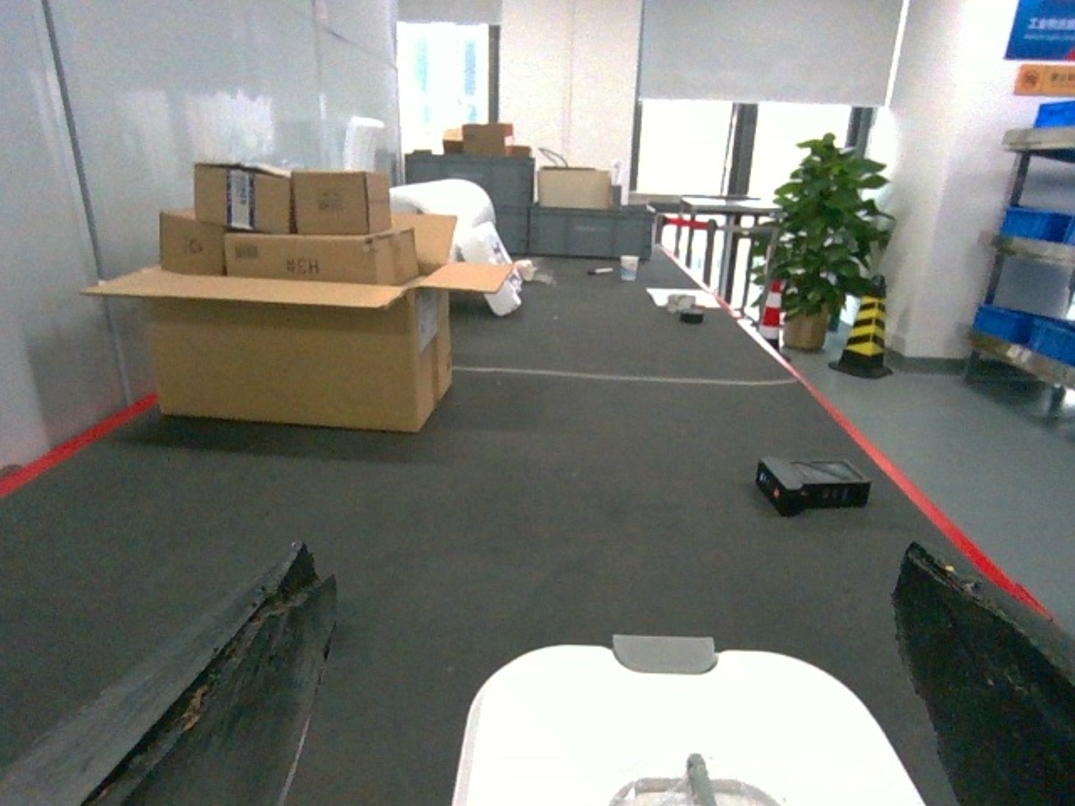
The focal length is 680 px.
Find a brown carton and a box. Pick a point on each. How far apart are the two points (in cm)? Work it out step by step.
Brown carton: at (192, 244), depth ≈ 109.9 cm
Box: at (338, 202), depth ≈ 106.7 cm
Offset across the image ≈ 25.5 cm
Depth offset = 109.9 - 106.7 = 3.2 cm
Straight-line distance = √(offset across the image² + depth offset²) = √(25.5² + 3.2²) = 25.7 cm
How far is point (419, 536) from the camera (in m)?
0.849
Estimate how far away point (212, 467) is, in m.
1.002
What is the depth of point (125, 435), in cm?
109.6
